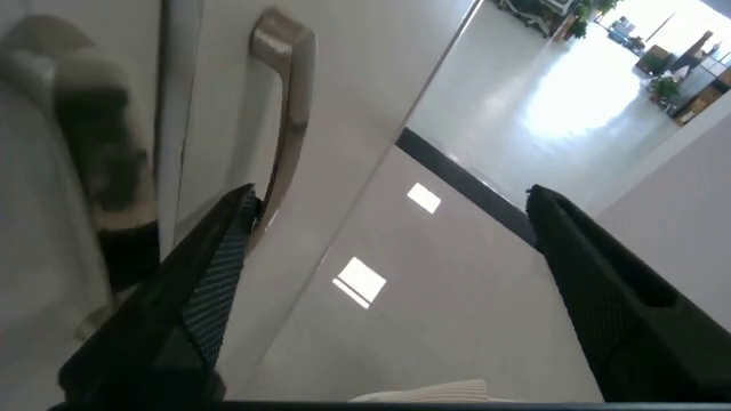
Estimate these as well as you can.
For this image, determine the depth of point column 690, row 208.
[A] 1.4 feet
[B] 2.4 feet
[C] 3.9 feet
-> [C]
depth of point column 613, row 214
[A] 4.3 feet
[B] 1.0 feet
[C] 0.5 feet
[D] 2.1 feet
-> [A]
What distance is point column 627, row 206 from the camera at?
[A] 4.2 feet
[B] 2.0 feet
-> [A]
Estimate the camera's range to point column 699, row 152.
[A] 3.7 feet
[B] 6.7 feet
[C] 11.9 feet
[D] 21.1 feet
-> [A]
distance from camera to point column 642, row 208?
[A] 24.1 feet
[B] 13.4 feet
[C] 7.4 feet
[D] 4.1 feet
-> [D]
What is the depth value of point column 669, row 236?
[A] 2.2 feet
[B] 0.7 feet
[C] 1.2 feet
[D] 4.0 feet
-> [D]
Work out how far point column 680, row 163 is from the camera's viewpoint.
[A] 3.9 feet
[B] 2.2 feet
[C] 1.3 feet
-> [A]
